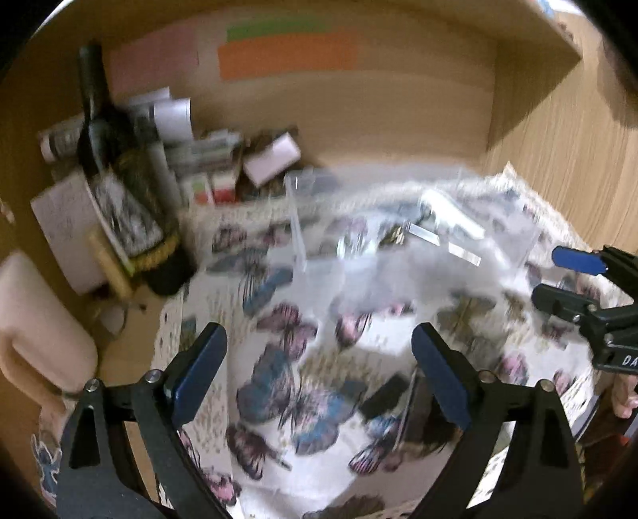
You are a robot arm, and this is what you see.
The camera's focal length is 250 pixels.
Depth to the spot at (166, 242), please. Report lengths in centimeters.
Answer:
21.6
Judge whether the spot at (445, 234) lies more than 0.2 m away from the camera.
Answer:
Yep.
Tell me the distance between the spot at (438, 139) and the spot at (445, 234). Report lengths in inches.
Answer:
9.2
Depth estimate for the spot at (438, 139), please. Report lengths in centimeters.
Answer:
39.6
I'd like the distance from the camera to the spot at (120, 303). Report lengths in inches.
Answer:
9.3
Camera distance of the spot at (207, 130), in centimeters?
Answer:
30.5
